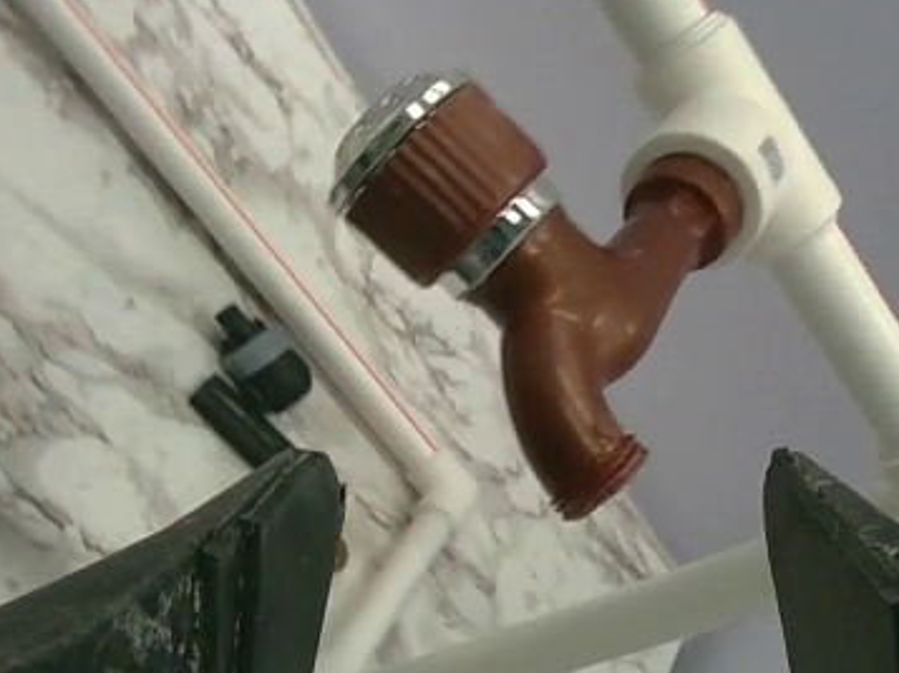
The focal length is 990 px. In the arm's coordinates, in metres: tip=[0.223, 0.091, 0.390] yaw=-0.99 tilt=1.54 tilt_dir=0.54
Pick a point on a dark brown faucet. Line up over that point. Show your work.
Dark brown faucet: at (439, 185)
Going straight down, the gripper lands: left of the picture
Offset right in the picture: about -0.016 m, ignoring height (the point only appears right of the landing spot because of the viewpoint)
Offset up in the picture: about 0.057 m
Picture right, in the arm's axes = (cos(yaw), sin(yaw)) = (cos(-0.99), sin(-0.99)) = (0.549, -0.836)
Picture up, in the arm's axes = (-sin(yaw), cos(yaw)) = (0.836, 0.549)
Move = offset right * picture right + offset up * picture up = -0.016 * (0.549, -0.836) + 0.057 * (0.836, 0.549) = (0.039, 0.045) m
Goal = tip + move = (0.223, 0.091) + (0.039, 0.045) = (0.262, 0.136) m
Distance to move = sqrt(0.039^2 + 0.045^2) = 0.060 m
Lined up before the move (within 0.02 m)? 0.060 >= 0.02, so no
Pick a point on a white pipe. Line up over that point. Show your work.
White pipe: at (703, 596)
Going straight down, the gripper lands: left of the picture
Offset right in the picture: about 0.197 m
Offset up in the picture: about 0.069 m
Picture right, in the arm's axes = (cos(yaw), sin(yaw)) = (cos(-0.99), sin(-0.99)) = (0.549, -0.836)
Picture up, in the arm's axes = (-sin(yaw), cos(yaw)) = (0.836, 0.549)
Move = offset right * picture right + offset up * picture up = 0.197 * (0.549, -0.836) + 0.069 * (0.836, 0.549) = (0.166, -0.127) m
Goal = tip + move = (0.223, 0.091) + (0.166, -0.127) = (0.389, -0.036) m
Distance to move = sqrt(0.166^2 + (-0.127)^2) = 0.209 m
Lined up before the move (within 0.02 m)? 0.209 >= 0.02, so no
